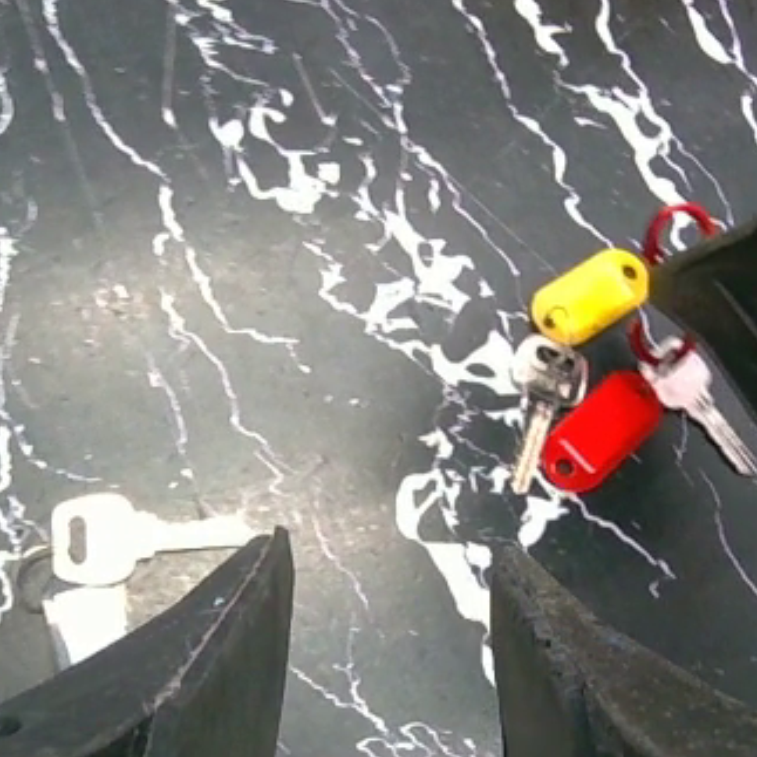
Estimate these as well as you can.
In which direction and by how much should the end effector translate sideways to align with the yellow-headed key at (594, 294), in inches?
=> Right: 2.6 in
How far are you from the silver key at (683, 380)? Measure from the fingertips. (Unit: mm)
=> Around 178 mm
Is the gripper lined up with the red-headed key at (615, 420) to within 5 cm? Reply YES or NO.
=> NO
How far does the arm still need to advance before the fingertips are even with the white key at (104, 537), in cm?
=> Around 6.1 cm
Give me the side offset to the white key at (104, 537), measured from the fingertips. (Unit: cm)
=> Left: 7.9 cm
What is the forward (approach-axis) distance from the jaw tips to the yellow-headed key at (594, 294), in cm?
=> Around 15.3 cm
